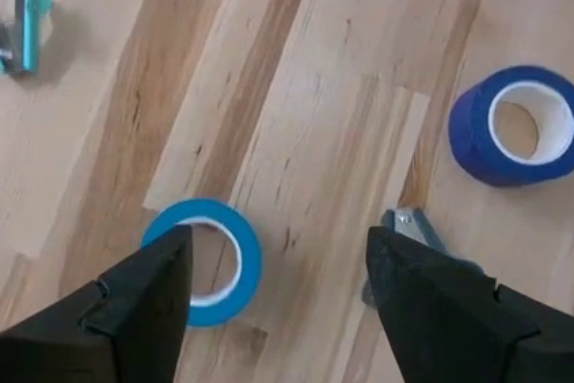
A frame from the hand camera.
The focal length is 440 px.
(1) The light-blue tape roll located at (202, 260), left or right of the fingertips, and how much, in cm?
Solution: Left 3.2 centimetres.
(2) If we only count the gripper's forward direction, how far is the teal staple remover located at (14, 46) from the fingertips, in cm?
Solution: 15.9 centimetres.
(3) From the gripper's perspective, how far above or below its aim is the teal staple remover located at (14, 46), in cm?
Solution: Up 4.1 centimetres.
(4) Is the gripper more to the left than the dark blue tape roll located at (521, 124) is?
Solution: Yes.
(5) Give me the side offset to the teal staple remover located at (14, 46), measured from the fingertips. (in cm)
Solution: Left 13.9 centimetres.
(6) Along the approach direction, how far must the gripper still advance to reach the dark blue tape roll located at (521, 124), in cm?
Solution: 14.5 centimetres.
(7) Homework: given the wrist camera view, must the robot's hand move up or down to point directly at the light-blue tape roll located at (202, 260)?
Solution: Down.
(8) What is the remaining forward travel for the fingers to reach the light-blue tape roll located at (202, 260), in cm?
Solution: 11.4 centimetres.
